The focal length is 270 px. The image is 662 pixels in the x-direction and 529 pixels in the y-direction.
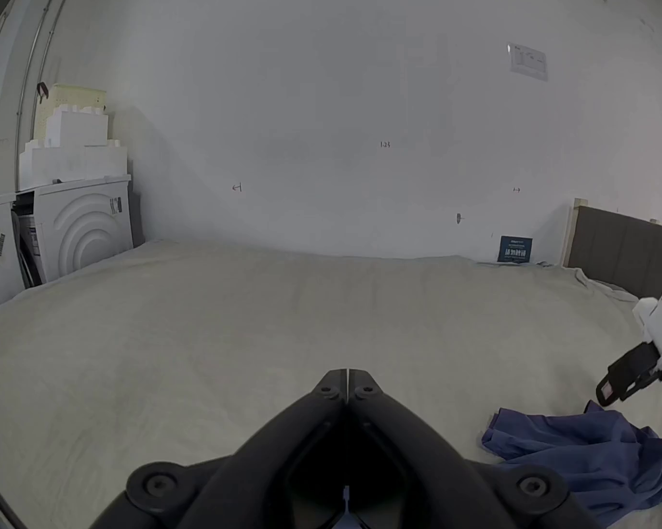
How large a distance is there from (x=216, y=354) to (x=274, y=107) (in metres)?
1.011

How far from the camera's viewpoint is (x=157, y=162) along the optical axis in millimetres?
1168

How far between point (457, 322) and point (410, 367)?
21.3cm

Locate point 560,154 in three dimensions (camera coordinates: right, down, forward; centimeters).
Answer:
(106.8, -50.7, 90.2)

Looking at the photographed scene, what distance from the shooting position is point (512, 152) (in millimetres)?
948

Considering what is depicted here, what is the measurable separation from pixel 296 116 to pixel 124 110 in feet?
3.519

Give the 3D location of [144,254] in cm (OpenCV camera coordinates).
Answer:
(-75.9, -3.3, 95.2)

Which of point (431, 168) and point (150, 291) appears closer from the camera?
point (150, 291)

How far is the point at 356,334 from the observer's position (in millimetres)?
543

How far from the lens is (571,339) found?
1.485 ft

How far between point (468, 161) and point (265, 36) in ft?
3.479

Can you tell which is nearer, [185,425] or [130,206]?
[185,425]

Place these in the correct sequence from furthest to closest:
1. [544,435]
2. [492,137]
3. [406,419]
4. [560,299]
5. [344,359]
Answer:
[492,137] > [560,299] > [344,359] > [544,435] > [406,419]

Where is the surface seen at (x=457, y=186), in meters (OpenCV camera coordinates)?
(0.529, -0.328, 1.034)

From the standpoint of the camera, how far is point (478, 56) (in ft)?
2.726

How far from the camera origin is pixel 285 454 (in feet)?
0.197

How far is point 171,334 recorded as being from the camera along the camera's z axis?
19.41 inches

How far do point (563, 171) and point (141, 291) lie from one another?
172.7cm

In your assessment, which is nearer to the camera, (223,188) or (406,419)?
(406,419)

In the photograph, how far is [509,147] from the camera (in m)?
0.944

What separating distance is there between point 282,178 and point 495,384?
1056 millimetres

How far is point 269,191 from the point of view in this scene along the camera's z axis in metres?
1.146

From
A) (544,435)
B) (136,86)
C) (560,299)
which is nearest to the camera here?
(544,435)
